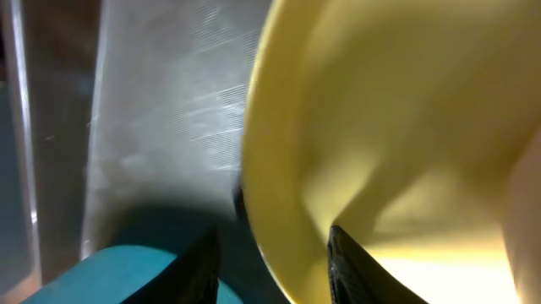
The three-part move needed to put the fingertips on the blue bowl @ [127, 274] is six centimetres left, two centimetres down and one centimetre forward.
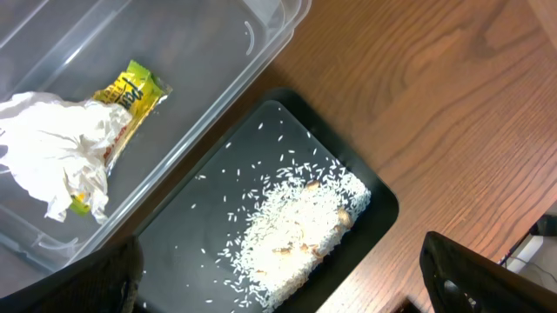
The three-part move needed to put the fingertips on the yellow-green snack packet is twelve centimetres left, two centimetres up and seventeen centimetres forward.
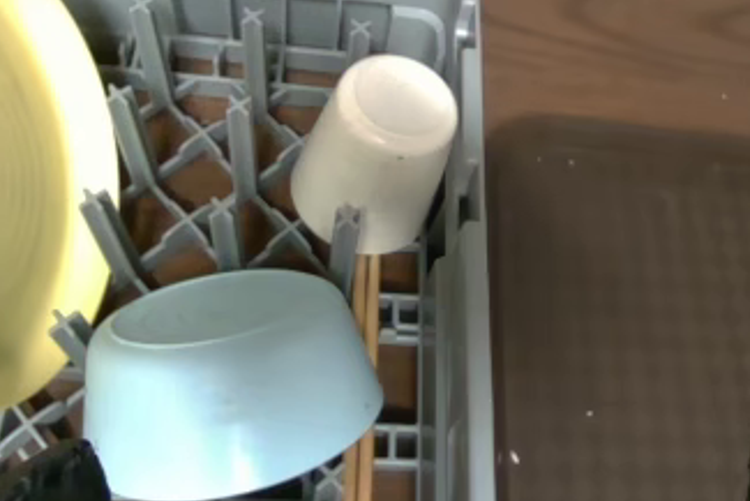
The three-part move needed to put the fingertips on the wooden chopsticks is three centimetres left, nineteen centimetres down and seventeen centimetres forward.
